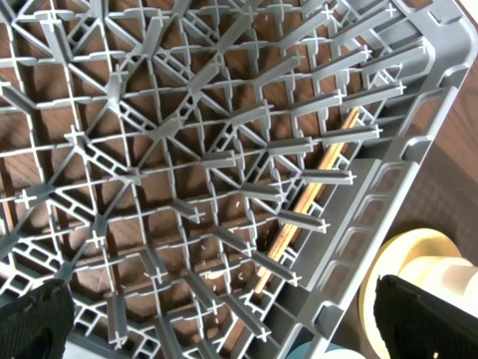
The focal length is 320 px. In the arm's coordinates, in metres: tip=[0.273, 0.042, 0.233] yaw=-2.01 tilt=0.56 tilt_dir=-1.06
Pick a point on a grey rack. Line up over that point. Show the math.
Grey rack: at (397, 45)
Going straight down, the gripper lands at: (134, 213)
Error right in the picture ≈ 0.304 m
Error up in the picture ≈ 0.197 m
Picture right, in the arm's axes = (cos(yaw), sin(yaw)) = (cos(-2.01), sin(-2.01)) = (-0.425, -0.905)
Picture up, in the arm's axes = (-sin(yaw), cos(yaw)) = (0.905, -0.425)
Move = error right * picture right + error up * picture up = 0.304 * (-0.425, -0.905) + 0.197 * (0.905, -0.425) = (0.049, -0.359) m
New position = tip + move = (0.273, 0.042) + (0.049, -0.359) = (0.322, -0.317) m
Distance to move = sqrt(0.049^2 + (-0.359)^2) = 0.362 m
Lined up already (within 0.02 m)? 0.362 >= 0.02, so no
